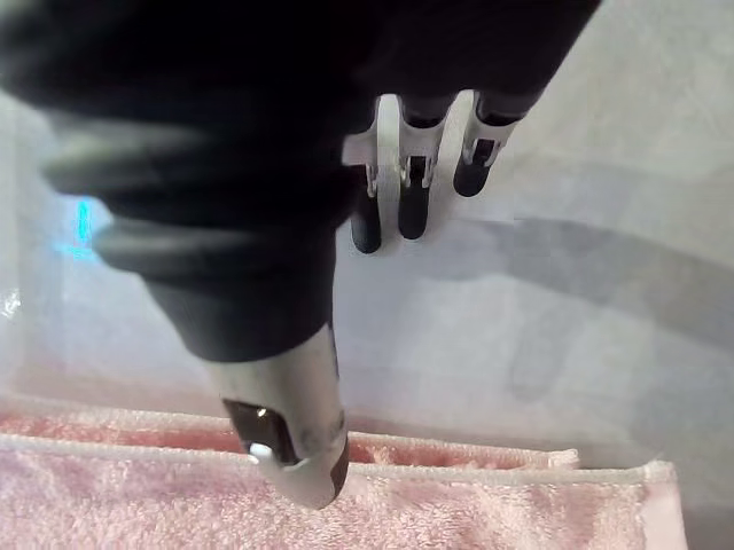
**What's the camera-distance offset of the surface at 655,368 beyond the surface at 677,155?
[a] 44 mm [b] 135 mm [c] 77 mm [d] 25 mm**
[d]

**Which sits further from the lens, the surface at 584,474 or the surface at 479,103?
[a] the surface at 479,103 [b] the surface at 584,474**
[b]

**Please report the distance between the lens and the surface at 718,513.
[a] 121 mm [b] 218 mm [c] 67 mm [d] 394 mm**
[b]

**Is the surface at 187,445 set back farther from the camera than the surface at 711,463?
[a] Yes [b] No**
[b]

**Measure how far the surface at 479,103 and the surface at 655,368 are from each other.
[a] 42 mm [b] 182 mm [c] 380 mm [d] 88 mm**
[b]

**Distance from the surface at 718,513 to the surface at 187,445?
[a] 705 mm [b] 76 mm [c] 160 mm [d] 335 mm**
[d]

